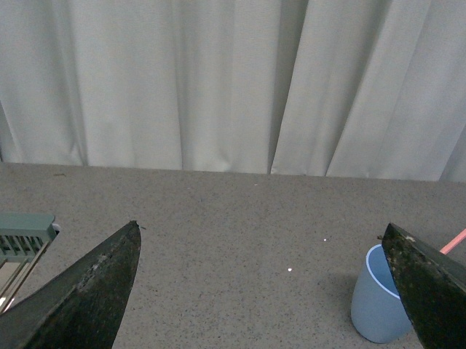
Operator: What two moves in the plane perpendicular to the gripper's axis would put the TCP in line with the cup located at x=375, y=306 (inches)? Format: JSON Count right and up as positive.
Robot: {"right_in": 5.7, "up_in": -8.2}
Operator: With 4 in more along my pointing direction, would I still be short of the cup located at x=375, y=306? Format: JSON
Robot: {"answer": true}
